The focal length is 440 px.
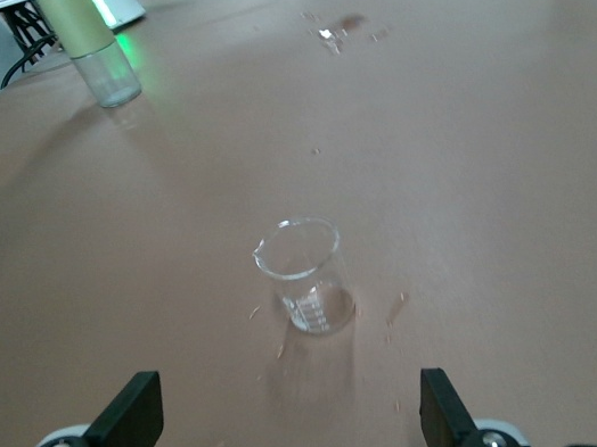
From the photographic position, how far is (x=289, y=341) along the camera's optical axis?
0.918 ft

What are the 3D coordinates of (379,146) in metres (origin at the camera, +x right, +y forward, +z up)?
(0.077, 0.411, 0.073)

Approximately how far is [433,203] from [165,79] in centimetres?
57.1

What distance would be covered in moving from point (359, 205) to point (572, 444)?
21.3 cm

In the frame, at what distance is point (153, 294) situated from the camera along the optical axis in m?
0.350

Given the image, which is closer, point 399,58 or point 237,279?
point 237,279

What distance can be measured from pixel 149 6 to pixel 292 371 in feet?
4.402

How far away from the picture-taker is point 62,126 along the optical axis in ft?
2.324

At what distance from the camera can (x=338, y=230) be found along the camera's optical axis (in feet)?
1.126

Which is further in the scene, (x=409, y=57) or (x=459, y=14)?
(x=459, y=14)

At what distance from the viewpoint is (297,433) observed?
9.27 inches

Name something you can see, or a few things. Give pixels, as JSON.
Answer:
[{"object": "small clear glass beaker", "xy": [305, 272]}]

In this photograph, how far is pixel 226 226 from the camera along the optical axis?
0.387m

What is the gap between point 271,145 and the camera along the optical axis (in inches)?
18.57

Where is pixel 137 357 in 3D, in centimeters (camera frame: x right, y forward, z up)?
(-10.9, 30.7, -9.1)

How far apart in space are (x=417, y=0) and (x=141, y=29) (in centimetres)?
71.3

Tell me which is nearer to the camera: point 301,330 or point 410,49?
point 301,330

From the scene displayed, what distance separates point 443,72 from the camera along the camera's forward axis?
0.486 meters
